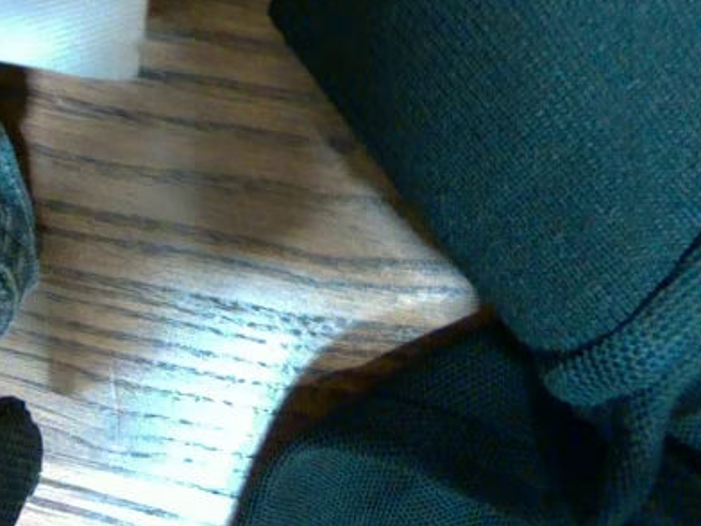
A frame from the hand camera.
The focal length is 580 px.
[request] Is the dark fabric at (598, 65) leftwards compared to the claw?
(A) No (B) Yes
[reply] (A) No
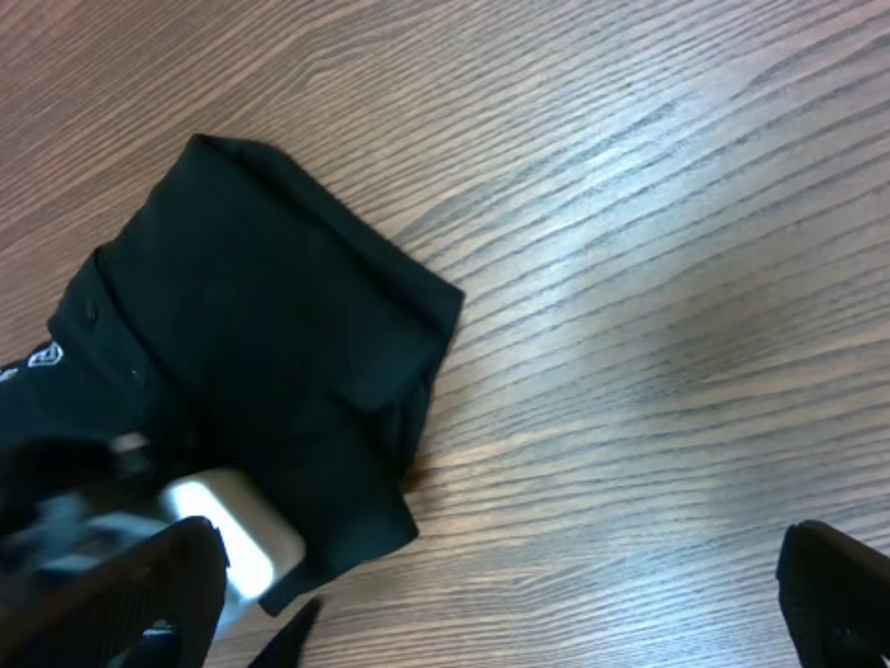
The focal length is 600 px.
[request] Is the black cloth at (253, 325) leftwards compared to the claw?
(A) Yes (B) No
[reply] (A) Yes
